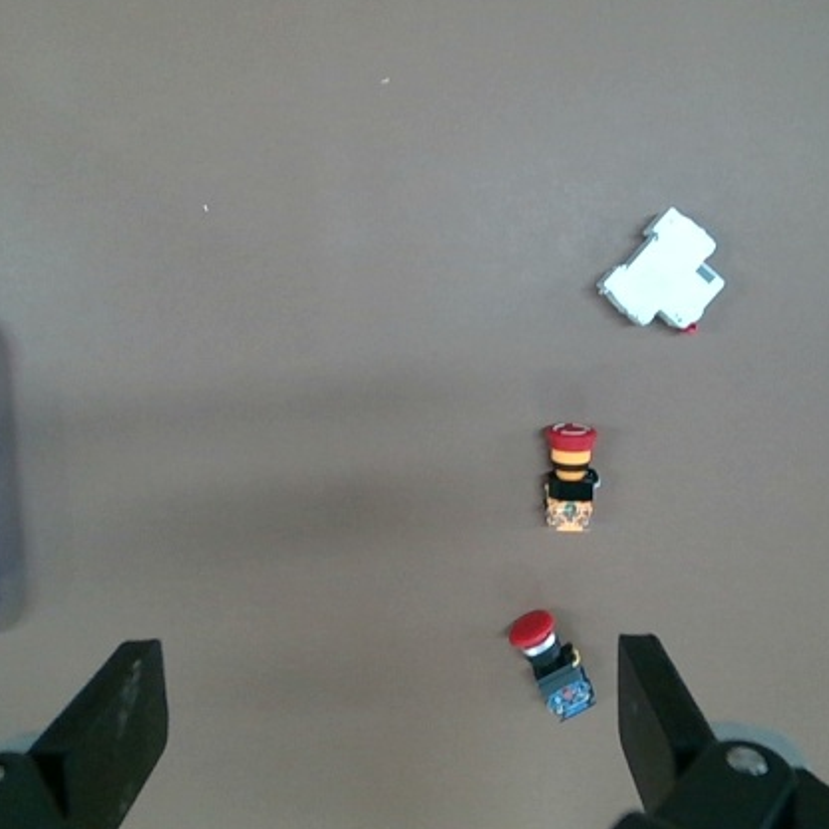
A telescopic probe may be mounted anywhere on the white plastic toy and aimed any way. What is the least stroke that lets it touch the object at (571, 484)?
About 83 mm.
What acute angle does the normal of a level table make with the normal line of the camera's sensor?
About 10 deg.
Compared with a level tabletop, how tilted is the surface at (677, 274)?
About 1 deg.
